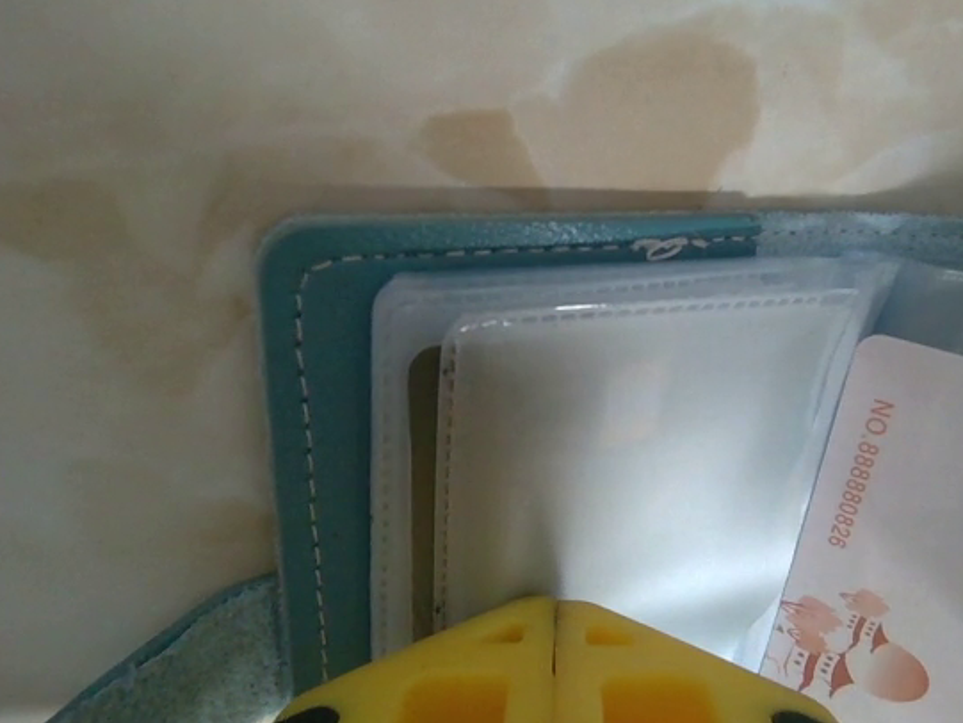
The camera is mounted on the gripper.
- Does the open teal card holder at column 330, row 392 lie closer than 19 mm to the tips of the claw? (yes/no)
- no
